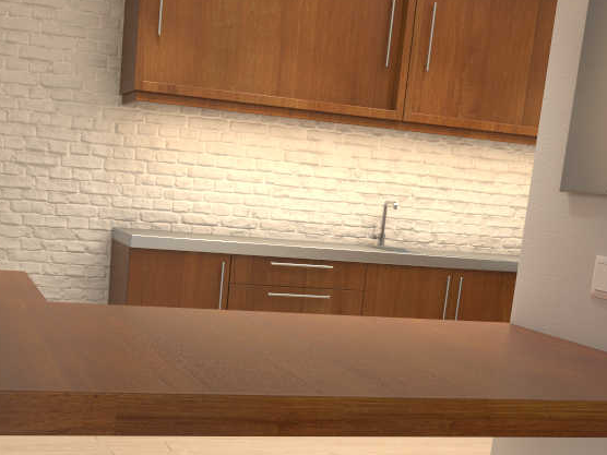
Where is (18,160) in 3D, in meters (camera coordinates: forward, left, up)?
(5.69, 1.70, 0.39)

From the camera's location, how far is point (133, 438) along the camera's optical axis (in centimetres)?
447

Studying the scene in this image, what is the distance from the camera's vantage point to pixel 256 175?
20.4 feet

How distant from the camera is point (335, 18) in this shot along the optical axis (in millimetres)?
5939

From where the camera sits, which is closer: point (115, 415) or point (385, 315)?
point (115, 415)

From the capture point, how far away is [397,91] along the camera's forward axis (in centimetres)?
604

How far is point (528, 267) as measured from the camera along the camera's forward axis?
2.84 metres

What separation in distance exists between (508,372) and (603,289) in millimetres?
605

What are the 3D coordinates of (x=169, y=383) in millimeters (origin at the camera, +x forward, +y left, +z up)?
(1584, 226, -262)

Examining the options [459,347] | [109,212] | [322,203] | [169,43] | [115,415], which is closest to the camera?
[115,415]

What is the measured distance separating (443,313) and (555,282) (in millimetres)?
3382

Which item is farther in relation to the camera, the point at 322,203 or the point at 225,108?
the point at 322,203

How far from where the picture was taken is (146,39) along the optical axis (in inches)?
216

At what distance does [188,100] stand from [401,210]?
1.78 metres

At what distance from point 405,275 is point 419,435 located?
4339 millimetres

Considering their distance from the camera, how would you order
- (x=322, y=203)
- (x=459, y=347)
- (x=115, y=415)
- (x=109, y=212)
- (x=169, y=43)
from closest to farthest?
(x=115, y=415), (x=459, y=347), (x=169, y=43), (x=109, y=212), (x=322, y=203)

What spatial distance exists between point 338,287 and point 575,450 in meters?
3.34

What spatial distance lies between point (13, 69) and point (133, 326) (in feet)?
12.8

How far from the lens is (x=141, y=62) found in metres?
5.46

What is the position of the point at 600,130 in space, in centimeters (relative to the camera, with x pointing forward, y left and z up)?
(258, -76, 24)

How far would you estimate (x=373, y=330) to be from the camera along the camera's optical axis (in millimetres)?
2469

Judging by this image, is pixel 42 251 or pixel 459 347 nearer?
pixel 459 347

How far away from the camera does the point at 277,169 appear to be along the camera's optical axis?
6.28m
